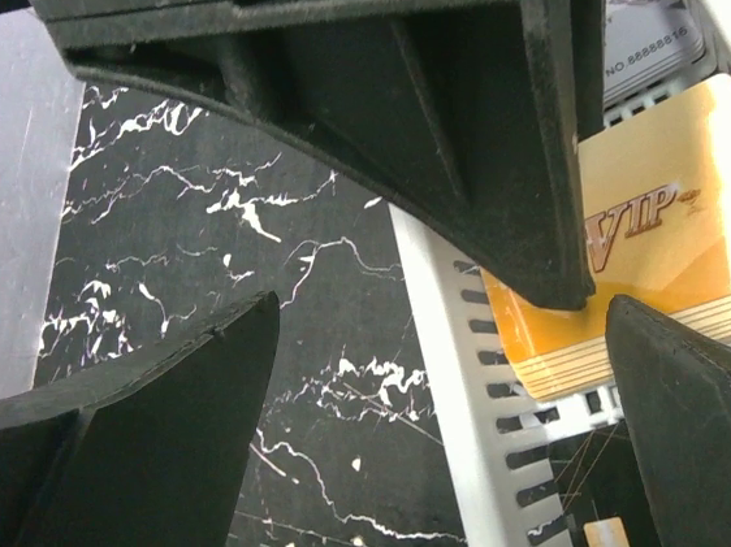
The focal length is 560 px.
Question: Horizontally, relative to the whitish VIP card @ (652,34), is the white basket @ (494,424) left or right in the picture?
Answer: Left

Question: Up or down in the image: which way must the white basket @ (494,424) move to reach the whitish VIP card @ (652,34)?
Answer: Up

